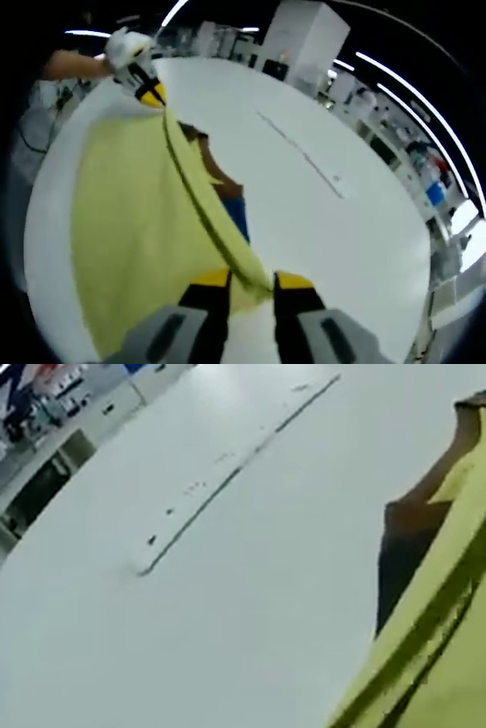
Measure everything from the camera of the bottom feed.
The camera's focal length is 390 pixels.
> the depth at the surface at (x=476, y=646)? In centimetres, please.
12.6
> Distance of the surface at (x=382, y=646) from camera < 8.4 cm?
no
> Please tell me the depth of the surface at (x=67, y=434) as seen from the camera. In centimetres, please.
207.1
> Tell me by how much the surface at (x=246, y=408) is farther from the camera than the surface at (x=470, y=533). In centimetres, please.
31.3
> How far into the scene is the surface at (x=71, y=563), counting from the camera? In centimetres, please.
44.2
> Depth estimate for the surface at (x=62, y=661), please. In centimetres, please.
30.7
